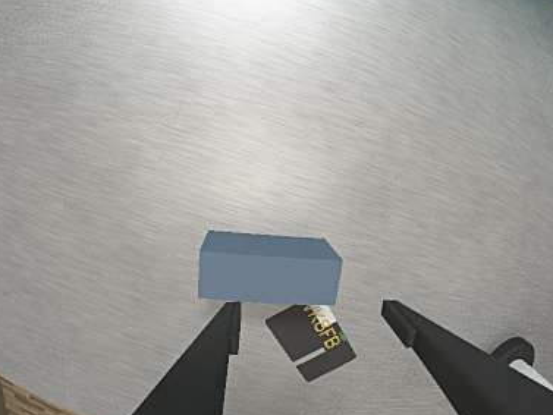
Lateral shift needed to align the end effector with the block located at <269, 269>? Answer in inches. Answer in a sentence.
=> The TCP must translate sideways to align with the block located at <269, 269>, by 0.5 in left.
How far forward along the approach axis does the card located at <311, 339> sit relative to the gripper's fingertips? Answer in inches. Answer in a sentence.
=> To be level with the card located at <311, 339>, the gripper must still advance 5.9 in.
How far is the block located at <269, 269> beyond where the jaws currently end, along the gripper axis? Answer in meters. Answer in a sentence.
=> Along the tool axis, the block located at <269, 269> sits beyond the tool tip by 0.096 m.
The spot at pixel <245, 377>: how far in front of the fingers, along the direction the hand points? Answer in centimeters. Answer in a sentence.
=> The along-axis distance from the fingertips to the spot at pixel <245, 377> works out to 15.1 cm.
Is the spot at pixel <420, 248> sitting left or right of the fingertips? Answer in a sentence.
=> In this image, the spot at pixel <420, 248> sits on the gripper's right.
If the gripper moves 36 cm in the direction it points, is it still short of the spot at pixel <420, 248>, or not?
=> Nope.
